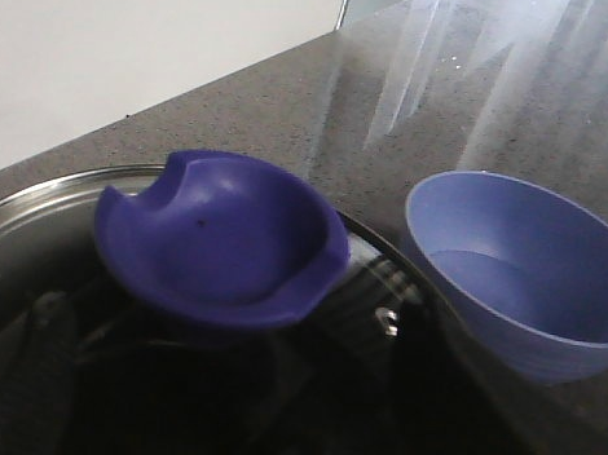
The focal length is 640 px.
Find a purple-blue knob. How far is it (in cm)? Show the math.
Pixel: (220, 244)
Edges: (96, 213), (344, 266)
Size in the image = √((344 - 96)² + (266 - 213)²) = 254 px
Real size ≈ 5.9 cm
Depth = focal length · real size / size in the image = 640 · 5.9 / 254 = 14.9 cm
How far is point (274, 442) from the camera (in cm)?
16.1
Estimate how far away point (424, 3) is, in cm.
94.1
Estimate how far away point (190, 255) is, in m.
0.153
